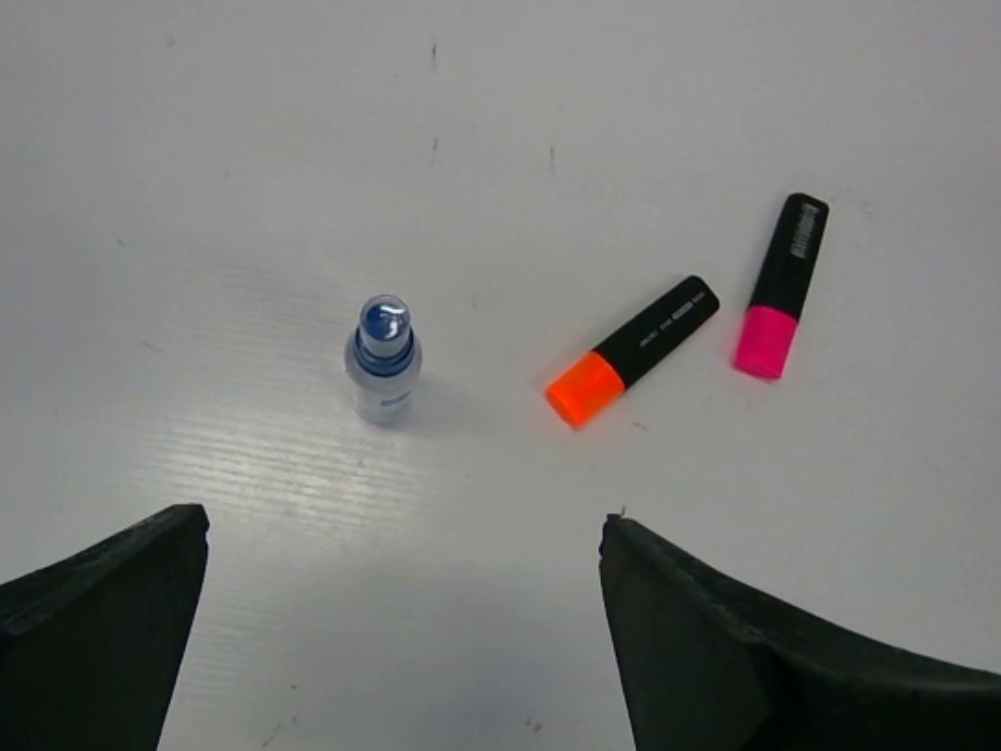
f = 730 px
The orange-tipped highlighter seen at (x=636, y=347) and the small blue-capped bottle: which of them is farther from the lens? orange-tipped highlighter
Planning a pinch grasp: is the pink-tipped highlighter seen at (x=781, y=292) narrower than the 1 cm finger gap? no
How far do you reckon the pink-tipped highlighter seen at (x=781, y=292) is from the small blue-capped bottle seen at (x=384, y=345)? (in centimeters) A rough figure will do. 24
